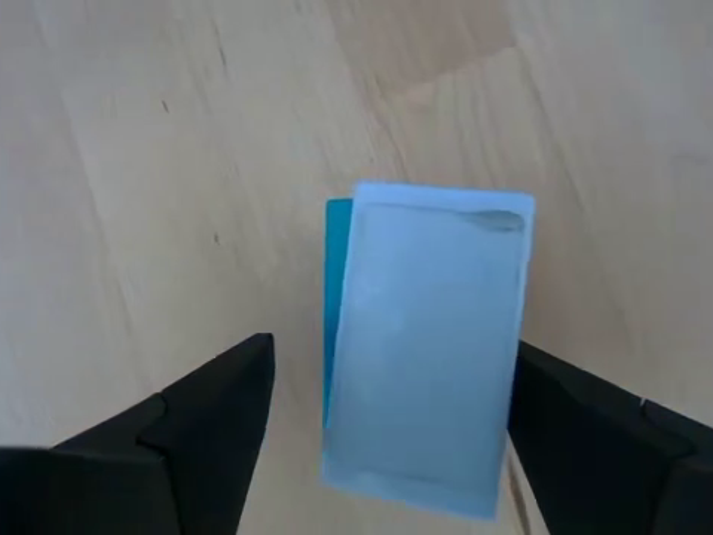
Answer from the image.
Which is closer: point (416, 407), point (15, 101)? Answer: point (416, 407)
Depth to point (67, 122), please. (Unit: metres) No need to be exact. Number only. Answer: 0.16
Need depth of point (118, 216) from the camera. (Unit: metres) No need to be exact. Number only. Answer: 0.16
Find the depth of point (569, 57). (Unit: metres) No need to be exact. Number only. Answer: 0.14
In this picture, how far from the camera is point (131, 326) (metres)? No need to be exact. Number only. Answer: 0.15
What is the distance between the camera and point (208, 464) (metres)? No need to be exact. Number only. Answer: 0.07
How far is point (67, 122) from point (208, 464) (metres)? No need to be exact. Number only. Answer: 0.14
How much distance lies between point (569, 57) and point (15, 101), point to point (metres)? No need to be exact. Number only. Answer: 0.18
